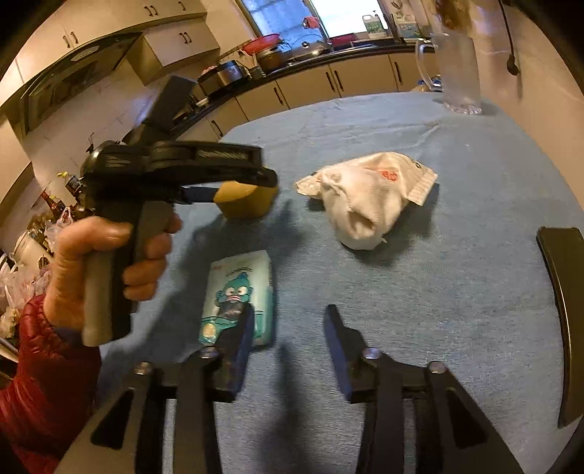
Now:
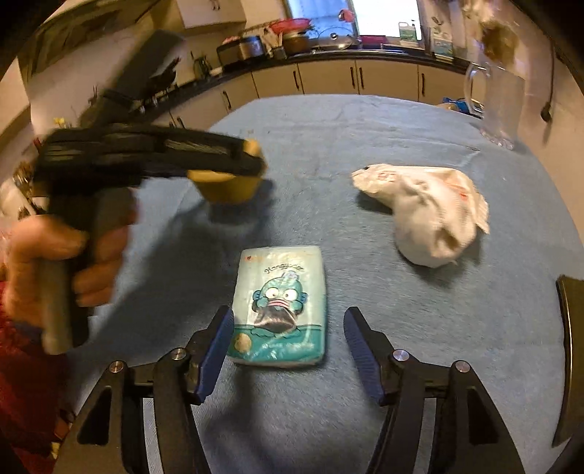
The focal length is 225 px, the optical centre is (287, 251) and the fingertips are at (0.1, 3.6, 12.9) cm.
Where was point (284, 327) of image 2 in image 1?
[237, 315]
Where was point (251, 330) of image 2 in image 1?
[214, 320]
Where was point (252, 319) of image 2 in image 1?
[215, 312]
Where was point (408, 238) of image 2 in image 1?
[337, 228]
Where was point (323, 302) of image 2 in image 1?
[267, 293]
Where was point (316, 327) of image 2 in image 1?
[259, 313]
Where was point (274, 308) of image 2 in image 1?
[231, 302]
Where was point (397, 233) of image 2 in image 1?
[331, 225]
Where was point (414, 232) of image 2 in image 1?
[337, 221]
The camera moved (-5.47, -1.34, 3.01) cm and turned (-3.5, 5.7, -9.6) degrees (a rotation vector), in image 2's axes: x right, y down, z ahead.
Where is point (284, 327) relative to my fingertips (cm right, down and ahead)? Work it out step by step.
In image 1: (237, 315)
Lens distortion: small
Without the rotation = (237, 315) rotated by (3.5, -5.7, 9.6) degrees = (205, 291)
Shift in x = 205 - 284 = -79 px
Pixels from centre = 205 - 287 = -82 px
Depth = (focal length · move right - pixels from centre · move ahead) / shift = (225 · (-5.47) - (-82) · 3.01) / (-79) = (-1230.75 - (-246.82)) / (-79) = -983.93 / (-79) = 12.5 cm
Right of the camera ≈ -0.2 cm
Down from the camera ≈ 4.4 cm
Offset = (right, down, depth) - fingertips = (-0.2, 4.4, 12.5) - (0.1, 3.6, 12.9) = (-0.3, 0.8, -0.4) cm
Is that point where the fingertips would close? yes
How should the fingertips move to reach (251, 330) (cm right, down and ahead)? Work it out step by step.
In image 1: (214, 320)
Lens distortion: too large to triangulate
Depth ≈ 11.8 cm
Right of the camera ≈ -2.0 cm
Down from the camera ≈ 4.4 cm
Offset = (right, down, depth) - fingertips = (-2.0, 4.4, 11.8) - (0.1, 3.6, 12.9) = (-2.1, 0.8, -1.1) cm
Is that point where the fingertips would close? maybe
